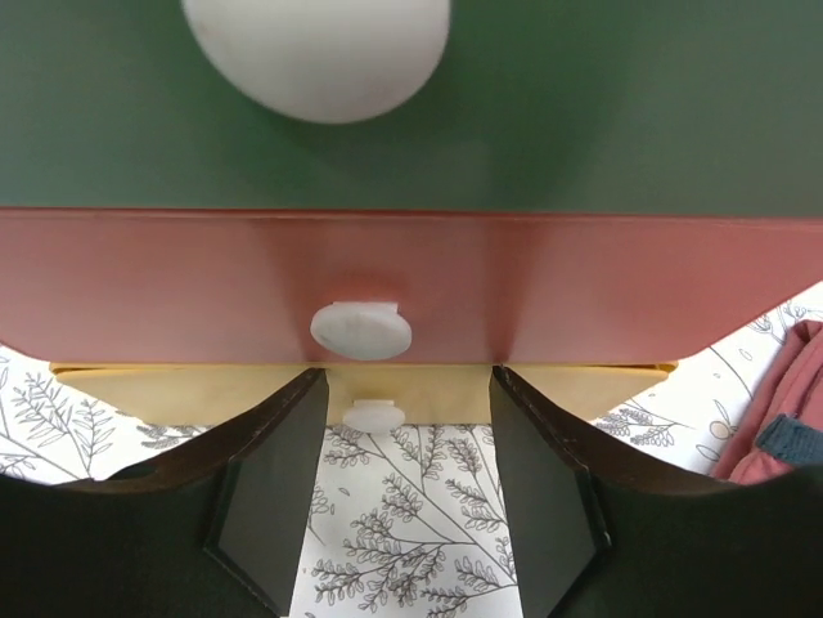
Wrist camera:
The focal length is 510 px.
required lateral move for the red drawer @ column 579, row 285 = right
